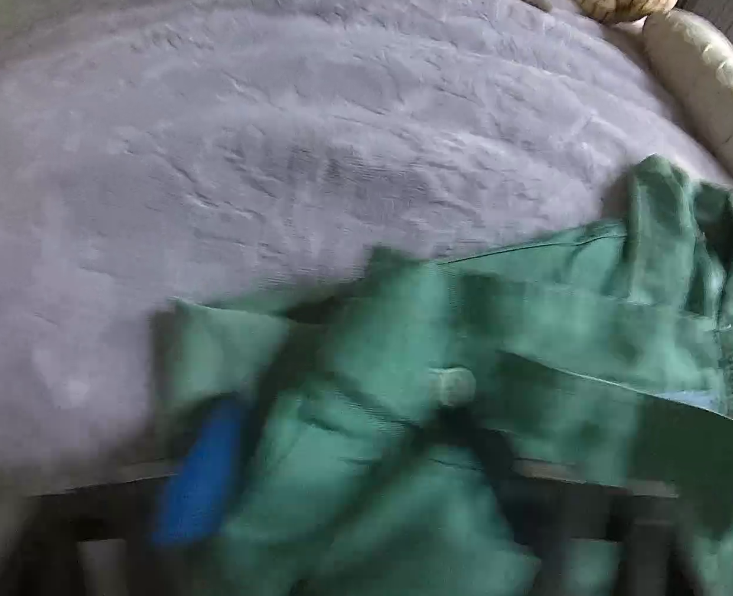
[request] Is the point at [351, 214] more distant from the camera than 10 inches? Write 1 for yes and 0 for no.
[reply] 0
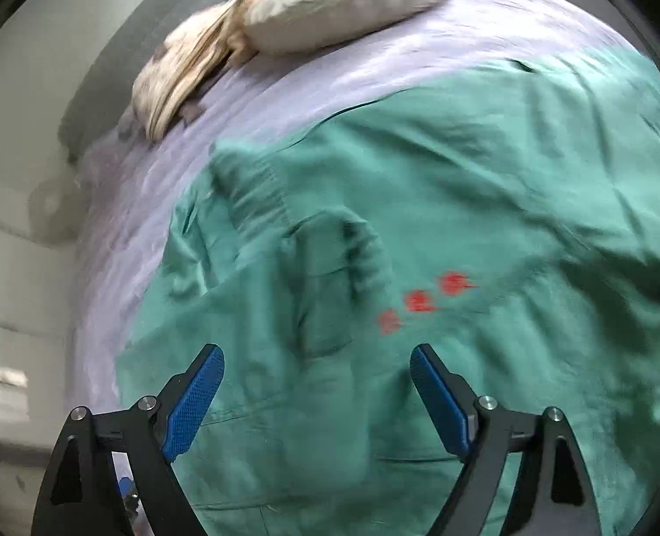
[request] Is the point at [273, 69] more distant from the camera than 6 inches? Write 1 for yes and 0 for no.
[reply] 1
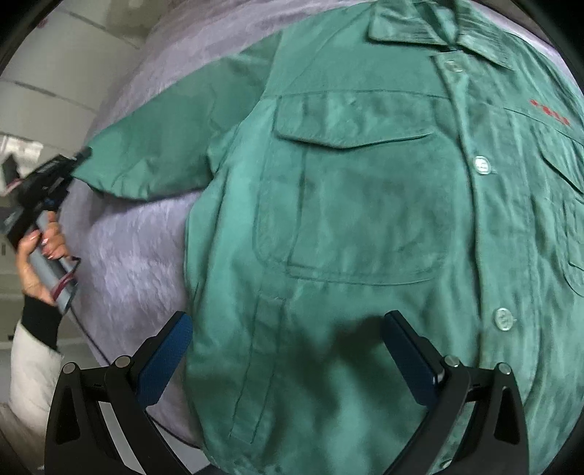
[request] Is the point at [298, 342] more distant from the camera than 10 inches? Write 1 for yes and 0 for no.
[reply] 0
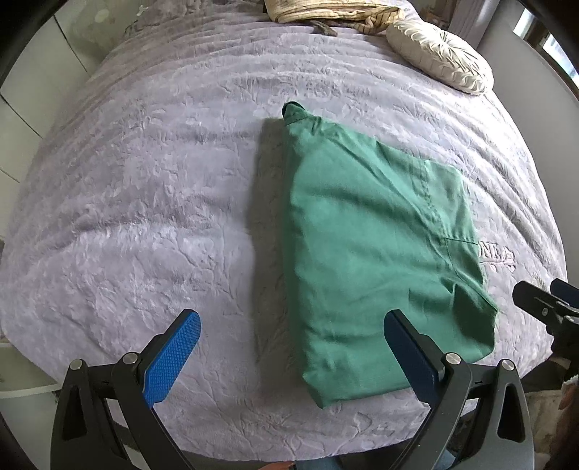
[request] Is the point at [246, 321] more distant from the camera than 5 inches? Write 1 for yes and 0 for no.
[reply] 1
